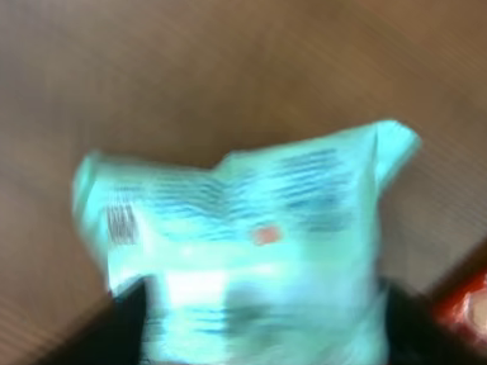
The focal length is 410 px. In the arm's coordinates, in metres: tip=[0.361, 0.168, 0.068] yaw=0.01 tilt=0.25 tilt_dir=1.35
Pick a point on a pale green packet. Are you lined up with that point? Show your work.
Pale green packet: pixel (249, 233)
Going straight down, the gripper lands at: (257, 215)
Gap right in the picture ≈ -0.003 m
Gap up in the picture ≈ -0.006 m
Picture right, in the arm's axes = (cos(yaw), sin(yaw)) = (cos(0.01), sin(0.01)) = (1.000, 0.010)
Picture up, in the arm's axes = (-sin(yaw), cos(yaw)) = (-0.010, 1.000)
Move = gap right * picture right + gap up * picture up = -0.003 * (1.000, 0.010) + (-0.006) * (-0.010, 1.000) = (-0.003, -0.006) m
Goal = tip + move = (0.361, 0.168) + (-0.003, -0.006) = (0.358, 0.162) m
Distance to move = sqrt((-0.003)^2 + (-0.006)^2) = 0.007 m
Lined up (within 0.02 m)? 0.007 < 0.02, so yes
